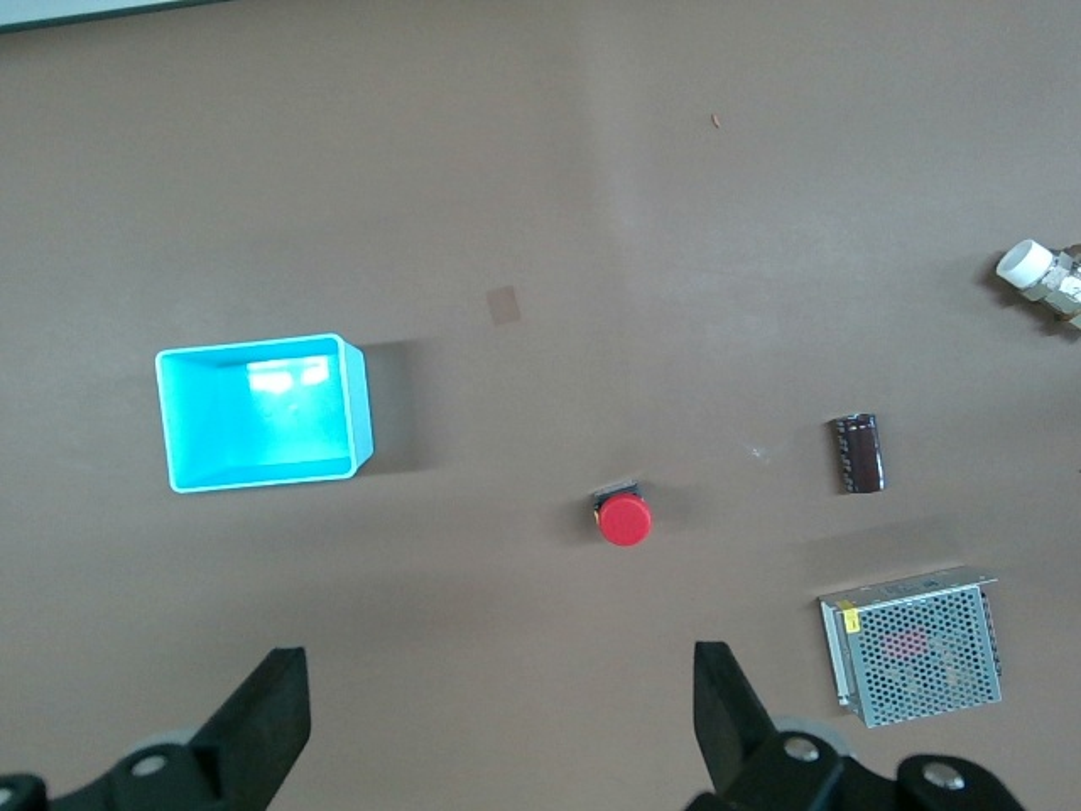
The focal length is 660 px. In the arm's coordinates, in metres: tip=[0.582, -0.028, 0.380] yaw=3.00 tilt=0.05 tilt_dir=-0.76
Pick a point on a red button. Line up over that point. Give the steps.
Red button: pixel (625, 519)
Going straight down, the gripper lands at: (554, 459)
Offset right in the picture: about 0.053 m
Offset up in the picture: about -0.035 m
Picture right, in the arm's axes = (cos(yaw), sin(yaw)) = (cos(3.00), sin(3.00)) = (-0.990, 0.141)
Picture up, in the arm's axes = (-sin(yaw), cos(yaw)) = (-0.141, -0.990)
Move = offset right * picture right + offset up * picture up = 0.053 * (-0.990, 0.141) + (-0.035) * (-0.141, -0.990) = (-0.048, 0.042) m
New position = tip + move = (0.582, -0.028) + (-0.048, 0.042) = (0.534, 0.014) m
Length of the move = sqrt((-0.048)^2 + 0.042^2) = 0.064 m
Lined up before the move (within 0.02 m)? 0.064 >= 0.02, so no
